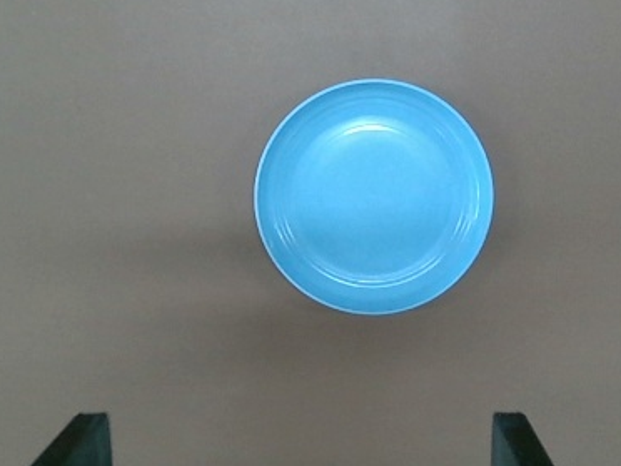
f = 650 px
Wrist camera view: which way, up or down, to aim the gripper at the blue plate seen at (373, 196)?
up
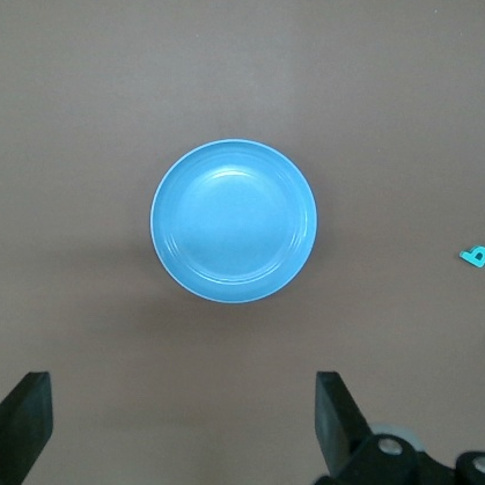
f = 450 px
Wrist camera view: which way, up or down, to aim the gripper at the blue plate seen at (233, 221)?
up
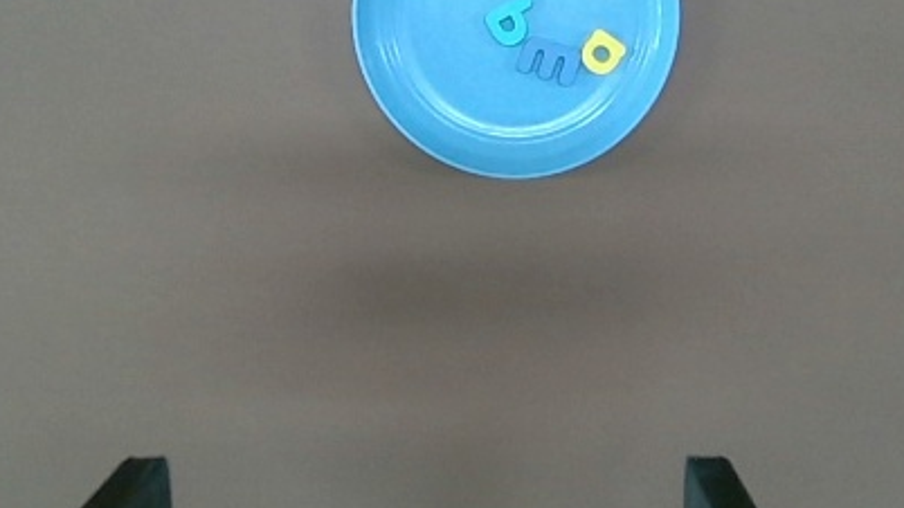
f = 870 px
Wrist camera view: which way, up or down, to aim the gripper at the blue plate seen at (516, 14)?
up
